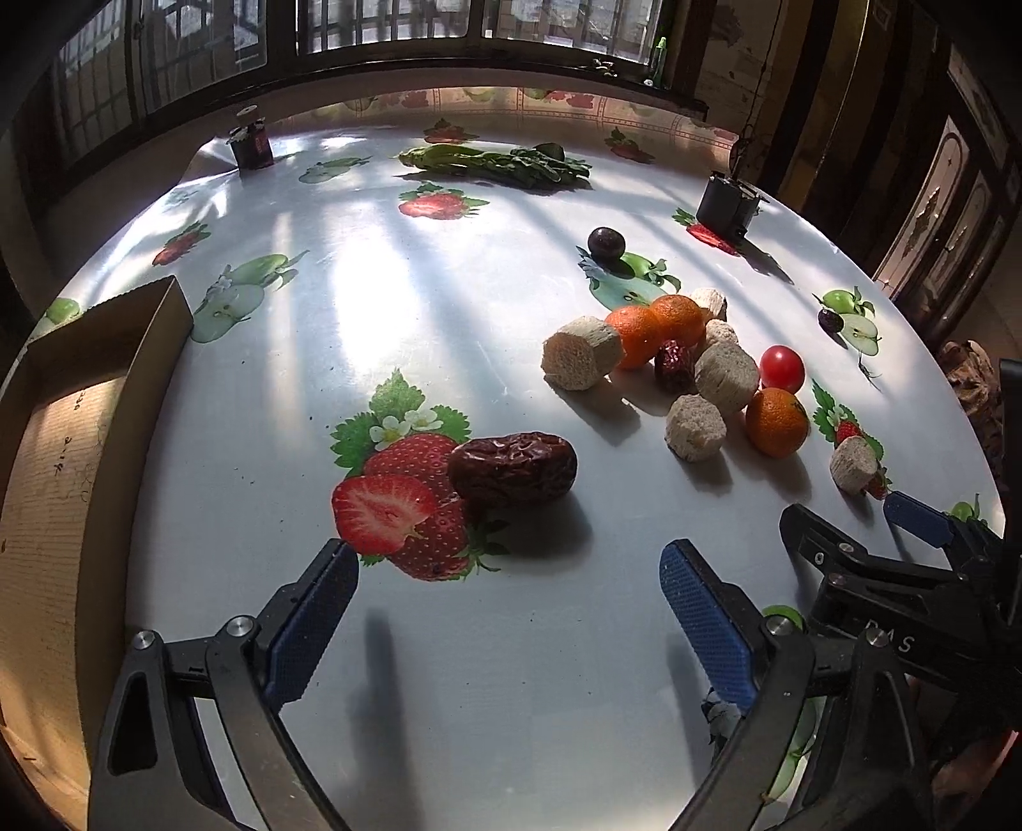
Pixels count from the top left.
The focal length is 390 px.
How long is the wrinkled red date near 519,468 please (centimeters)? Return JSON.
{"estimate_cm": 4.3}

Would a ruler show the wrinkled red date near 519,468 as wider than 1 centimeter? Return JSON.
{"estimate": true}

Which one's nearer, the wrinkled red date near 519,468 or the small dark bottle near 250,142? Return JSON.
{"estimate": "wrinkled red date"}

